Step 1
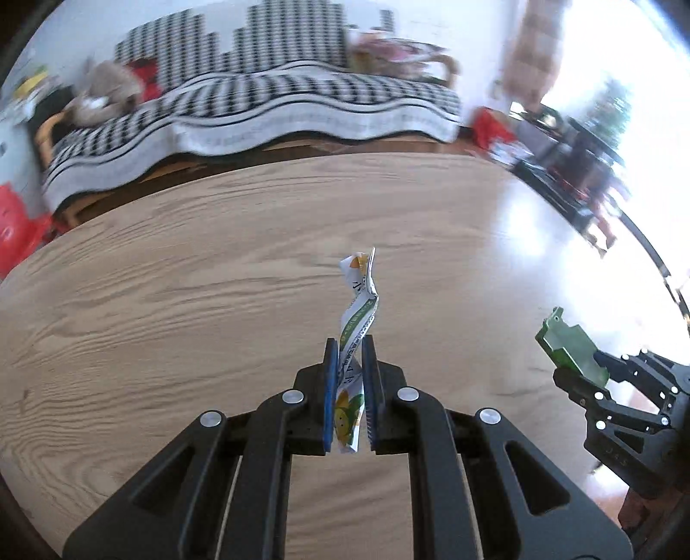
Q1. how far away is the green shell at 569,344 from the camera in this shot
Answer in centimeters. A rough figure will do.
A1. 15 cm

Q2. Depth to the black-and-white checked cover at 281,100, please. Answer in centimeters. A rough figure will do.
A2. 64 cm

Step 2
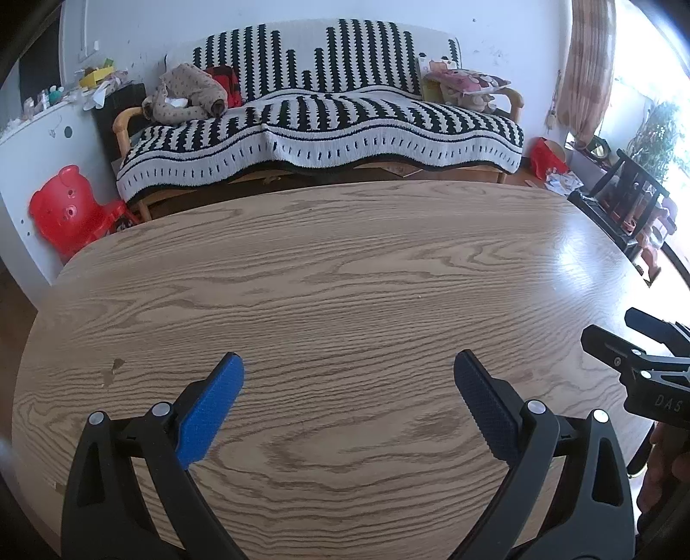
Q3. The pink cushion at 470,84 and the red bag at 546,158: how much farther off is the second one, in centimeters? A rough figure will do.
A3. 72 cm

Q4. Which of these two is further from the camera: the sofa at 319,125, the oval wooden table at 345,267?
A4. The sofa

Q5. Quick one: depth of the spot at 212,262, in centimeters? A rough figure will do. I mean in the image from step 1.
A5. 24 cm

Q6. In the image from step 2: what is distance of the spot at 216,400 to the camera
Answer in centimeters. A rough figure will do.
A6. 8 cm

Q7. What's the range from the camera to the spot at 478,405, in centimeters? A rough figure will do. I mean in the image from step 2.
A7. 8 cm

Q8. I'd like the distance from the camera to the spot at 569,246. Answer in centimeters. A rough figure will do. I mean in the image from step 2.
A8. 33 cm

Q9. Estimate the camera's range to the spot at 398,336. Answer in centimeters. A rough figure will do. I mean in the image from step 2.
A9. 23 cm

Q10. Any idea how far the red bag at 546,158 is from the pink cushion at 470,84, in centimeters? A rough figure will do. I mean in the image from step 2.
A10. 133 cm

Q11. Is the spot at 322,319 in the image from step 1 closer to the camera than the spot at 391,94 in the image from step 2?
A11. Yes

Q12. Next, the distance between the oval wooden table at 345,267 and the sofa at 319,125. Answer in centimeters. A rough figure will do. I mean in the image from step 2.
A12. 66 cm

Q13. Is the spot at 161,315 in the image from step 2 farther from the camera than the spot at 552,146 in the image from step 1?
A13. No

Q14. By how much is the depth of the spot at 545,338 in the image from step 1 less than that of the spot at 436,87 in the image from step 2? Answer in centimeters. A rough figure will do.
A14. 84 cm

